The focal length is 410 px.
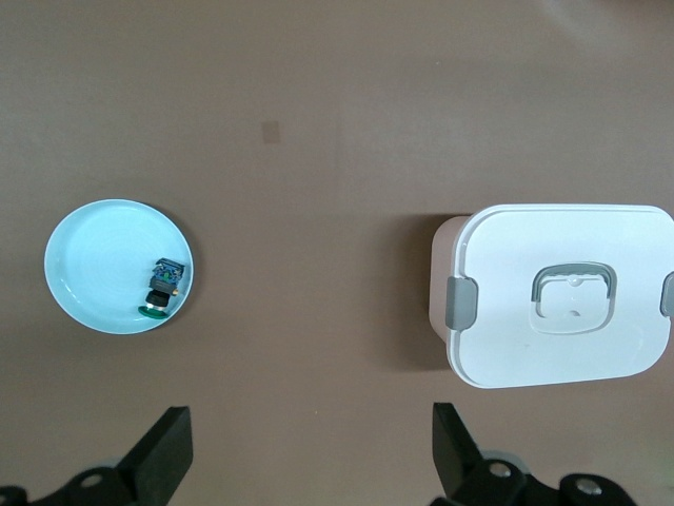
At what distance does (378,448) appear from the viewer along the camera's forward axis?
0.674m

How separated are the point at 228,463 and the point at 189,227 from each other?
0.372 meters

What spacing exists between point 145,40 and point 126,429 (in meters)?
0.543

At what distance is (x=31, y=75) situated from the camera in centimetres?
50.5

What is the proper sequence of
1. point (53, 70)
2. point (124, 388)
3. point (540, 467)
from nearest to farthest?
point (53, 70)
point (124, 388)
point (540, 467)

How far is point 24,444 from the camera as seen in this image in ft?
1.892

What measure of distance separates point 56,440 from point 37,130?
0.431 meters

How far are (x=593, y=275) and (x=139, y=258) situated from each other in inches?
23.59

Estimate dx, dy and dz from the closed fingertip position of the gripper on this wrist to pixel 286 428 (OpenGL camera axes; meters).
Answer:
(-0.074, -0.207, -0.477)

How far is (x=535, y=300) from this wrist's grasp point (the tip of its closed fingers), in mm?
423

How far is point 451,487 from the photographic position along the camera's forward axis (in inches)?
4.60

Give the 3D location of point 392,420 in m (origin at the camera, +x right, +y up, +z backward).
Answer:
(0.085, -0.267, -0.670)

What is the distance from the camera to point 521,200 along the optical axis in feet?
2.117

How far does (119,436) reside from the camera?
598 millimetres

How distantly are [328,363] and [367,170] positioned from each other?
30.0 cm

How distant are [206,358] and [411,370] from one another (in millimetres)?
319

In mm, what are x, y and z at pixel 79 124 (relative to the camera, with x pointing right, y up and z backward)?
(-338, 172, -523)

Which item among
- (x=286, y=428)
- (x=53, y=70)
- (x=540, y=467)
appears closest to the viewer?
(x=53, y=70)

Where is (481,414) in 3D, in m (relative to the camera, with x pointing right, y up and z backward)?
(0.242, -0.270, -0.697)

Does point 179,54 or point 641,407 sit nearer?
point 179,54

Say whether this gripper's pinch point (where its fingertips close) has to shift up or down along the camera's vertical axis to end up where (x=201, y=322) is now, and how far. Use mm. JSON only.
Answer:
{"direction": "down", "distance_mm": 31}

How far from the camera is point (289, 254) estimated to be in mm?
597

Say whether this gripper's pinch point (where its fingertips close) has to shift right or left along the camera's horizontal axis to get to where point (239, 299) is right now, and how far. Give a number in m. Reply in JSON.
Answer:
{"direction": "left", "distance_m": 0.137}

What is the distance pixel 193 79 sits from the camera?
1.762 feet

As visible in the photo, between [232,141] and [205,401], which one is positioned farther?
[205,401]

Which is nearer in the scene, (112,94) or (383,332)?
(112,94)

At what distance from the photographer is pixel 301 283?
60.7 cm
